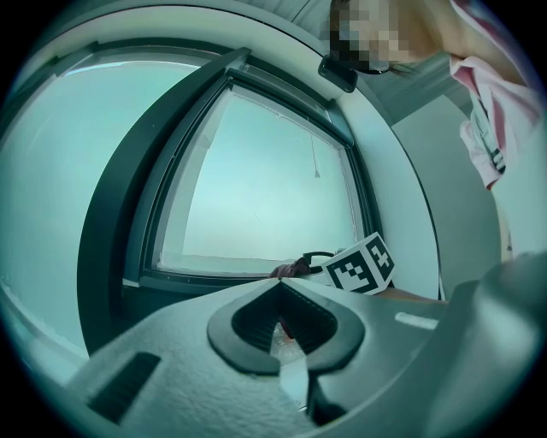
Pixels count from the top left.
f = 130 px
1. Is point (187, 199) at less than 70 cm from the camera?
yes
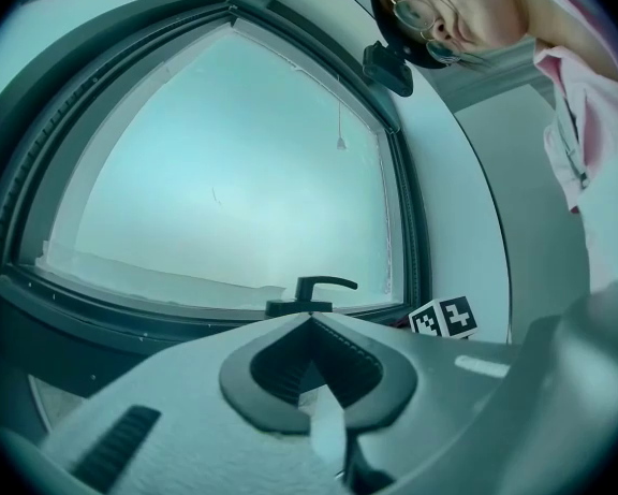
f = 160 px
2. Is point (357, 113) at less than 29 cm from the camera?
no
